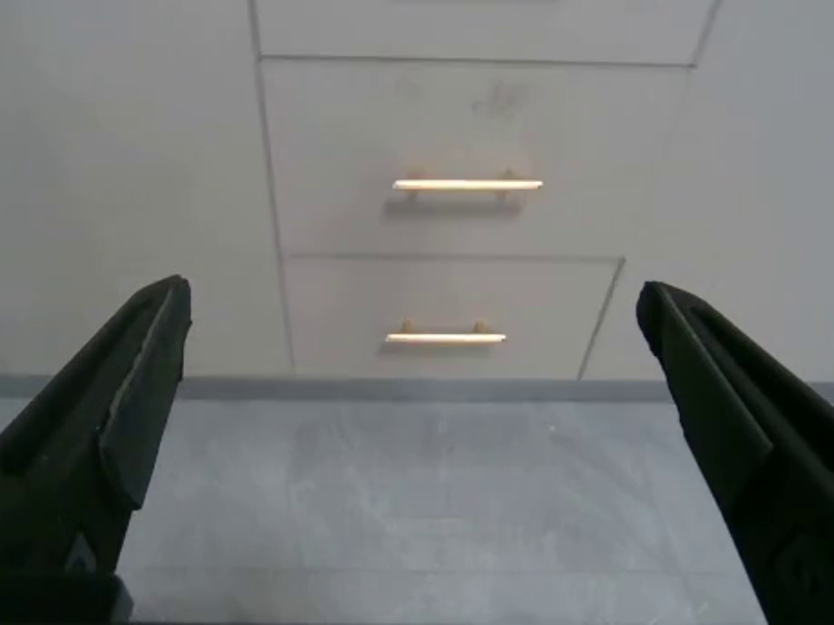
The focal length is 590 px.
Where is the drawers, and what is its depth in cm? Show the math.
Location: (340, 158)
Edge pixels: (271, 157), (656, 160)
Span in pixels = sqrt((656 - 271)^2 + (160 - 157)^2) = 385 px
Physical span: about 42.6 cm
Depth = focal length * physical span / span in pixels = 590 * 42.6 / 385 = 65.3 cm
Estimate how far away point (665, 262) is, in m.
0.758
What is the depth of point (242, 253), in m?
0.734
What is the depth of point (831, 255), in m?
0.757
